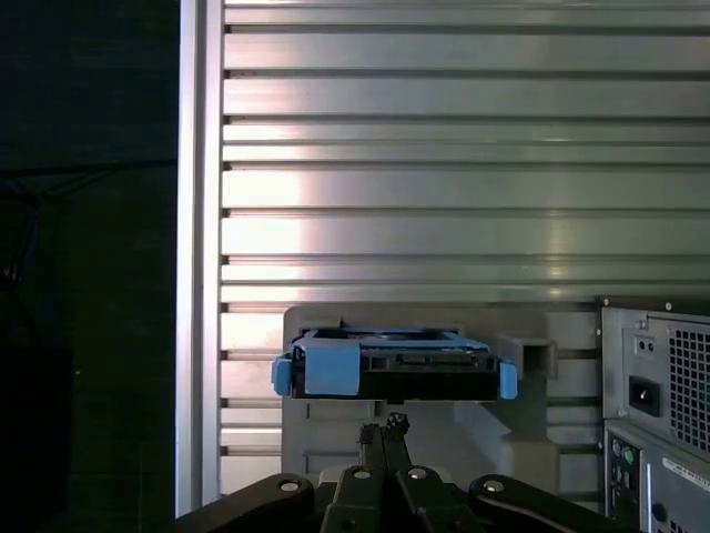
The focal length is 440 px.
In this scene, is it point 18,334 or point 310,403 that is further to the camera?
point 18,334

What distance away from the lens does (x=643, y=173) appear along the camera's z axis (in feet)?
1.220

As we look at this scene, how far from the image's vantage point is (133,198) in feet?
3.811

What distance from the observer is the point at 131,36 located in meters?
1.198

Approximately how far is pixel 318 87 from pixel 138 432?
3.595 ft

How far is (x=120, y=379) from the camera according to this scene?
1.144 metres

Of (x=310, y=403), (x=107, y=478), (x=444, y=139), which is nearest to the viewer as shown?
(x=310, y=403)

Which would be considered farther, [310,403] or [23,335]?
[23,335]

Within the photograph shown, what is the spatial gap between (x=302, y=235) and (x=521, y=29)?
258 millimetres

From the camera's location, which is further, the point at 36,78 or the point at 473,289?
the point at 36,78

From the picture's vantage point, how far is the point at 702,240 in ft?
1.217

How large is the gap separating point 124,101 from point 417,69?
3.605 ft

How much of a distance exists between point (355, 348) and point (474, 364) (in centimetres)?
5.9

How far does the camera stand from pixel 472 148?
0.371m

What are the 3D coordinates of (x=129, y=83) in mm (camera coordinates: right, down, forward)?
(-612, -515, 1189)

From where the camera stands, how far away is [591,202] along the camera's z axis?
1.218 feet

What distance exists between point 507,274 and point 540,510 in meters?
0.290

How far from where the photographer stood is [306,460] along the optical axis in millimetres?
348

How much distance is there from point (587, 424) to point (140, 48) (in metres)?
1.360

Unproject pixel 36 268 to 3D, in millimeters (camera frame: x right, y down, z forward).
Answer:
(-846, -12, 1160)

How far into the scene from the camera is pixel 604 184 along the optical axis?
37.2 cm

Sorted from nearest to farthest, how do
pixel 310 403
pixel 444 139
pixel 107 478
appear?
1. pixel 310 403
2. pixel 444 139
3. pixel 107 478

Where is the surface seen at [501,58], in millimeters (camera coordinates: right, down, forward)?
(127, -183, 372)
